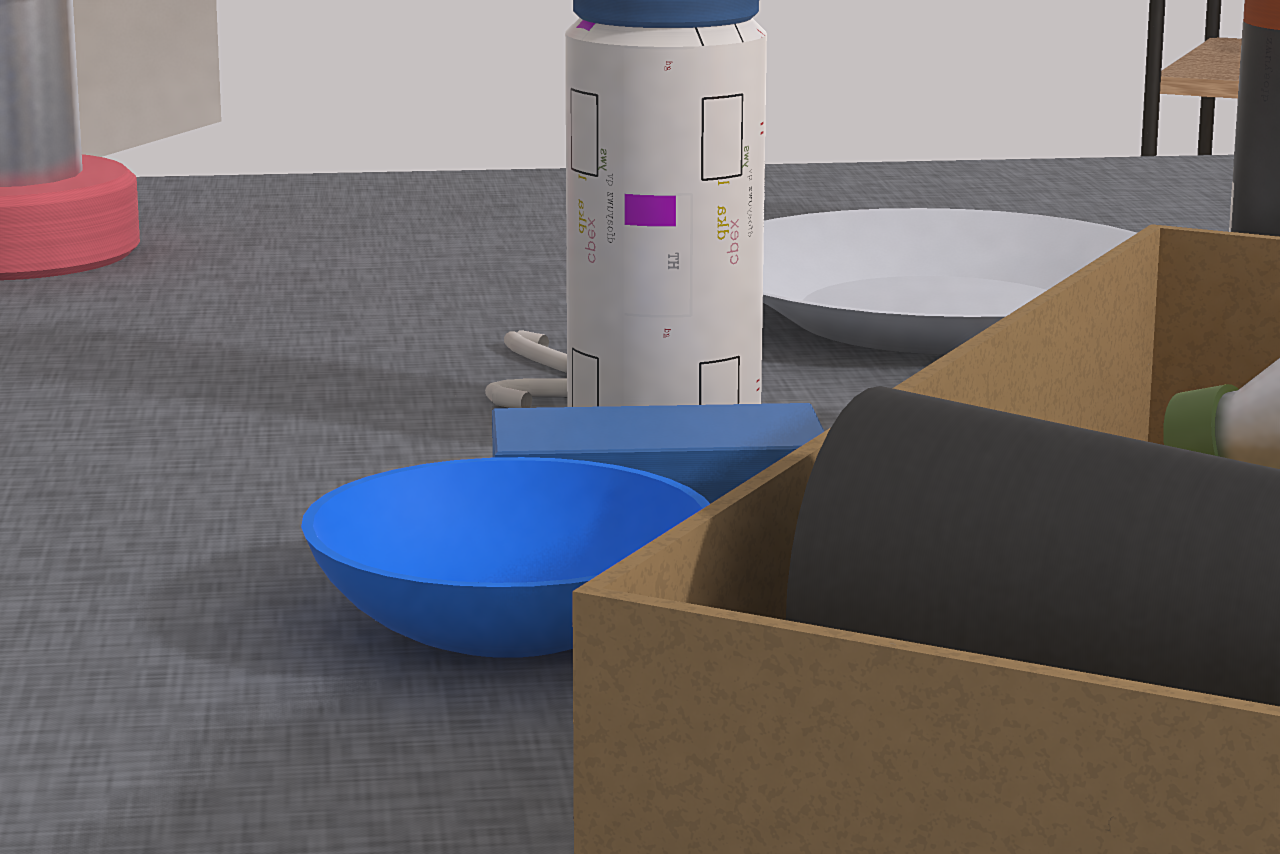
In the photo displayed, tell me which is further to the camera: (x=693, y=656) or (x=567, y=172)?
(x=567, y=172)

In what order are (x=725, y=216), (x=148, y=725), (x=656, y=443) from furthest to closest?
(x=725, y=216)
(x=656, y=443)
(x=148, y=725)

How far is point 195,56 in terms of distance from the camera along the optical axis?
237.52 inches

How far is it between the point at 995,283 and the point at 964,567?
0.561 m

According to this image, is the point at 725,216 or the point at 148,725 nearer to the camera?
the point at 148,725

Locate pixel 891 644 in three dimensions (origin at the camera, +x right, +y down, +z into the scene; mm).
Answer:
(45, 39, 470)

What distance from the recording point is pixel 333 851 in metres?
0.562

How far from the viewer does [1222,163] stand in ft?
4.386

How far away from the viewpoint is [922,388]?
64.2 centimetres

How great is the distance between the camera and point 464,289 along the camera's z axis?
1065mm

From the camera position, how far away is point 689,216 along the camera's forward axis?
0.808 m

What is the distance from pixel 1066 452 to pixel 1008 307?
0.505 m

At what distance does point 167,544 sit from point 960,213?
1.489ft

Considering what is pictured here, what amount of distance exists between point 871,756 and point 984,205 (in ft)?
2.569

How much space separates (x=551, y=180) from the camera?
4.229ft

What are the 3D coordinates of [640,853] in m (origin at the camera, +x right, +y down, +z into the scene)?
(0.000, 0.082, 0.504)

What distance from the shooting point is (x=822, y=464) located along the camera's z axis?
52.8 cm

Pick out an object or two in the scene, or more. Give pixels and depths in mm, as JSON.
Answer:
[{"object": "bowl", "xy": [487, 544], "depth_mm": 727}, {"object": "jar", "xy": [665, 202], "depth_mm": 806}]
